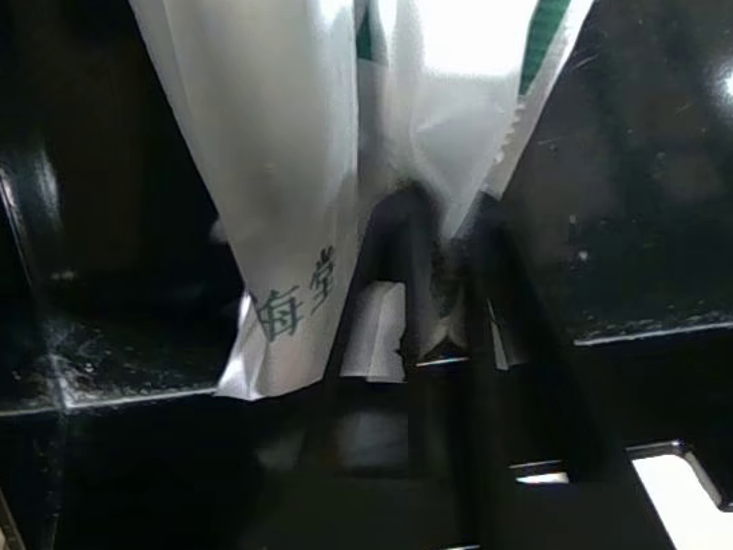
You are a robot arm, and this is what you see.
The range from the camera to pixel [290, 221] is 0.144 m.
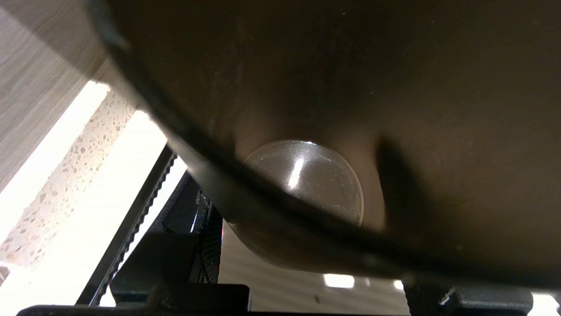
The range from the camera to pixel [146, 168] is 0.243 m.
